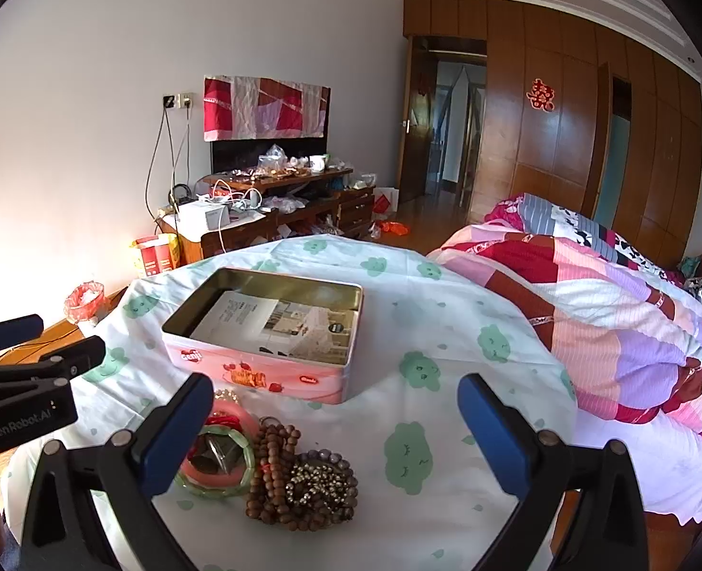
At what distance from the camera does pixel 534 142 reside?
2.15m

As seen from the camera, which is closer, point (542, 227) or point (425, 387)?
point (425, 387)

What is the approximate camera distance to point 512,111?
214.9cm

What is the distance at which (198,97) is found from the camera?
1.15 metres

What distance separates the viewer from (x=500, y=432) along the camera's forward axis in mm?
71

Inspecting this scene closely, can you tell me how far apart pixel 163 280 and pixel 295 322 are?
23.3 cm

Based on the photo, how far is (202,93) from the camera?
1.15m

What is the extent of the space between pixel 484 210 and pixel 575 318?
2.63 m

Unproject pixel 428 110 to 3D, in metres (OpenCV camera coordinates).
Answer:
(1.026, -2.235, 3.171)

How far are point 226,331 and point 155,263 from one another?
111.9cm

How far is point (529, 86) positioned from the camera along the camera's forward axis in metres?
1.90

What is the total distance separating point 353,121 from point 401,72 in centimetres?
112.1

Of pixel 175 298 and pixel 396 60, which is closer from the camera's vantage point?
pixel 175 298

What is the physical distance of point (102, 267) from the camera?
42.28 inches

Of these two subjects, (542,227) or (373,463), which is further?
(542,227)

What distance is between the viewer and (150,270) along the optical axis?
112.9 cm

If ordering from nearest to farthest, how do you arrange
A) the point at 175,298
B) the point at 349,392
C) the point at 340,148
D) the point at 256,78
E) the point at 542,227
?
the point at 349,392, the point at 175,298, the point at 542,227, the point at 256,78, the point at 340,148

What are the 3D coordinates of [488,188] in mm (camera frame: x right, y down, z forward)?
(1428, -995, 2666)

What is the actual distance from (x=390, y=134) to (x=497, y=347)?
114.90 inches

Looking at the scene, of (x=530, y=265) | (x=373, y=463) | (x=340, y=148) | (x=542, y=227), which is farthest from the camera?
(x=340, y=148)

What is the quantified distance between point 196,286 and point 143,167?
120.1cm

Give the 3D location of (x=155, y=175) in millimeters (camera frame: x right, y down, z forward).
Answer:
(-972, -561, 1153)

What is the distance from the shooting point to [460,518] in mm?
156
